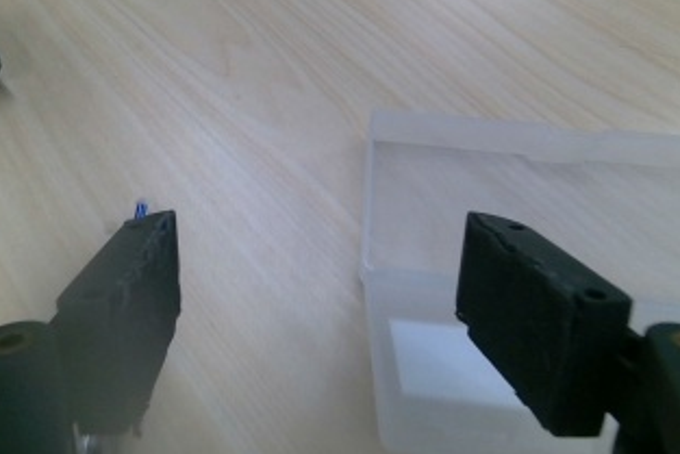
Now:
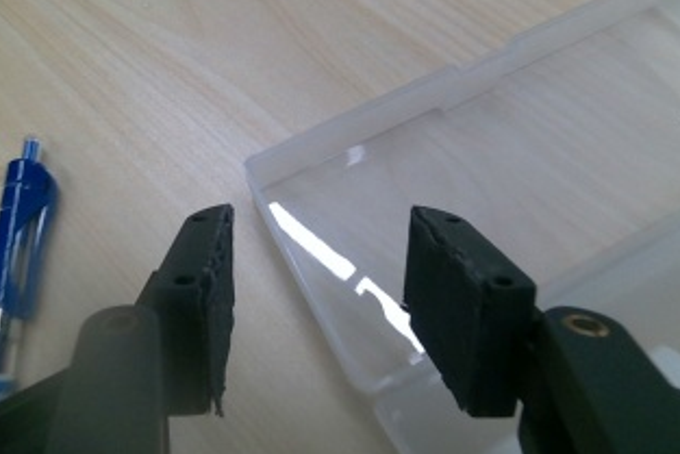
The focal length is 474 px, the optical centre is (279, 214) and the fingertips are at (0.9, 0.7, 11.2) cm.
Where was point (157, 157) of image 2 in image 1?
[242, 226]
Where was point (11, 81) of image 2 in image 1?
[123, 149]
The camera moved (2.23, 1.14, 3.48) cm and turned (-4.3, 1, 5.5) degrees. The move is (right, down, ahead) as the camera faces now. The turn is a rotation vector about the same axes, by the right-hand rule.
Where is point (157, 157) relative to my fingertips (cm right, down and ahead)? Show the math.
Match in image 1: (242, 226)
Lens distortion: small
Corrected for the turn = (242, 226) rotated by (4.3, -1, -5.5) degrees = (233, 194)
Disparity in x = 233 - 157 = 76 px
Pixels from centre = 233 - 279 = -46 px
Depth = (focal length * move right - pixels from centre * move ahead) / disparity = (474 * 2.23 - (-46) * 3.48) / 76 = (1057.02 - (-160.08)) / 76 = 1217.1 / 76 = 16.0 cm
Right of the camera = (x - centre x) * depth / focal length = (157 - 279) * 16.0 / 474 = -4.1 cm
Down from the camera = (y - centre y) * depth / focal length = (157 - 214) * 16.0 / 474 = -1.9 cm
From the fingertips = (right, down, depth) - fingertips = (-4.1, -1.9, 16.0) - (0.9, 0.7, 11.2) = (-5.0, -2.6, 4.8) cm
Between the fingers? no
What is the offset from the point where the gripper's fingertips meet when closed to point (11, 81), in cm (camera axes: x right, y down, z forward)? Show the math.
Match in image 1: (123, 149)
Lens distortion: small
Corrected for the turn = (123, 149) rotated by (4.3, -1, -5.5) degrees = (104, 128)
Disparity in x = 104 - 11 = 93 px
Pixels from centre = 104 - 279 = -175 px
Depth = (focal length * move right - pixels from centre * move ahead) / disparity = (474 * 2.23 - (-175) * 3.48) / 93 = (1057.02 - (-609)) / 93 = 1666.02 / 93 = 17.9 cm
Right of the camera = (x - centre x) * depth / focal length = (11 - 279) * 17.9 / 474 = -10.1 cm
Down from the camera = (y - centre y) * depth / focal length = (81 - 214) * 17.9 / 474 = -5.0 cm
From the fingertips = (right, down, depth) - fingertips = (-10.1, -5.0, 17.9) - (0.9, 0.7, 11.2) = (-11.0, -5.7, 6.7) cm
Between the fingers? no
